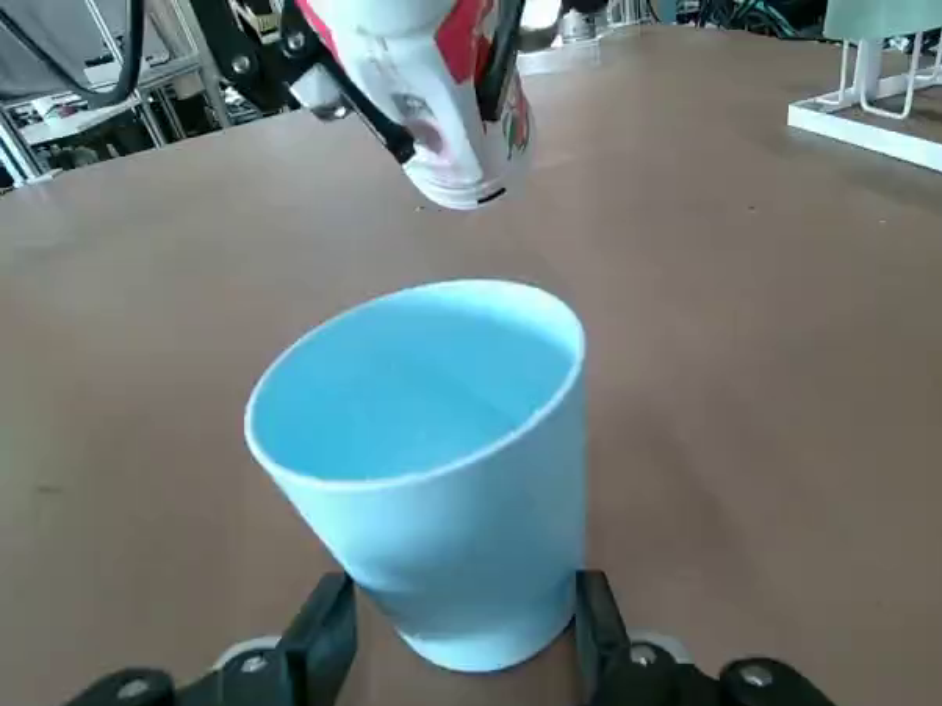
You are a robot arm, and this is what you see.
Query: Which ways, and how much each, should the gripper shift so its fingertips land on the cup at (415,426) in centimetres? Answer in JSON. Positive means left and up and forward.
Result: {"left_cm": 1.7, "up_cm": 3.8, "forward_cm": 2.3}
